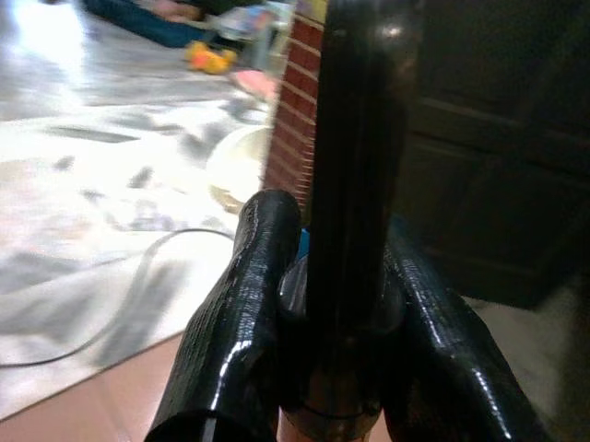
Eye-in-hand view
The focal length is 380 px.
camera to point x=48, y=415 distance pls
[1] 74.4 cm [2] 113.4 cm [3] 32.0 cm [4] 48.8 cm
[1]
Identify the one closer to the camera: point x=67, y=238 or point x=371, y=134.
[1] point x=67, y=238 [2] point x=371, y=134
[2]
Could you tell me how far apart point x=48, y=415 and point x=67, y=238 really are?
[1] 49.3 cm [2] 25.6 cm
[1]
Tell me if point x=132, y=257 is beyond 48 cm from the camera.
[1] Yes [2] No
[1]
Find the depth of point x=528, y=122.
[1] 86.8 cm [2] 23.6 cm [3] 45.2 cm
[1]
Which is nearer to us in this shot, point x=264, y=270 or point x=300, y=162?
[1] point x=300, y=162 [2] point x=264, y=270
[2]
